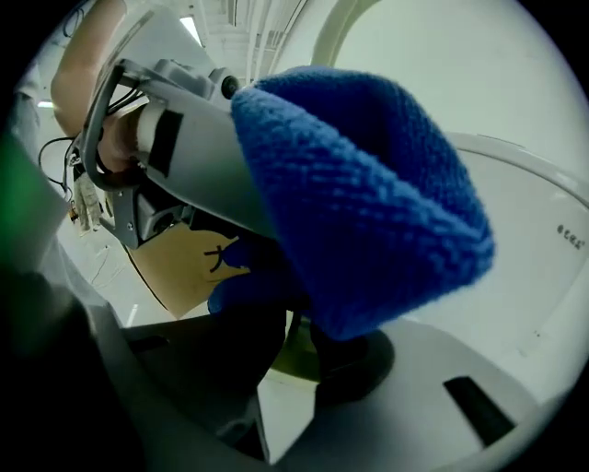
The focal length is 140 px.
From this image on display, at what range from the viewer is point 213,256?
312 millimetres
